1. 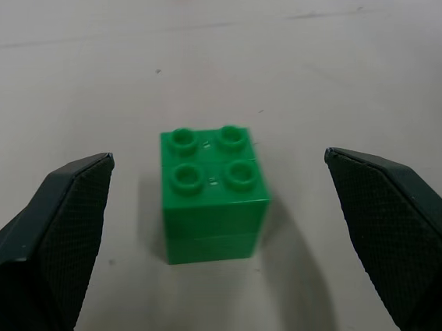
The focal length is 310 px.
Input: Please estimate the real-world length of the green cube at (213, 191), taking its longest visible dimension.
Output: 4.7 cm
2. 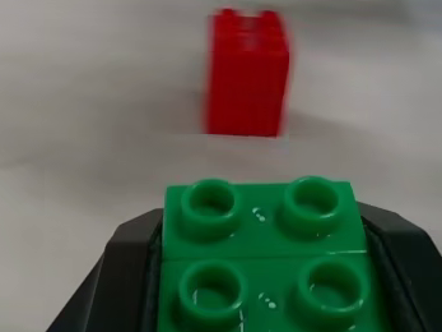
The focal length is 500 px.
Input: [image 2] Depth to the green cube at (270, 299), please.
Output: 7.0 cm
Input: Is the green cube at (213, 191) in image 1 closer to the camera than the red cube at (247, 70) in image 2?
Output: yep
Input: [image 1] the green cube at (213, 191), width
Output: 3.3 cm
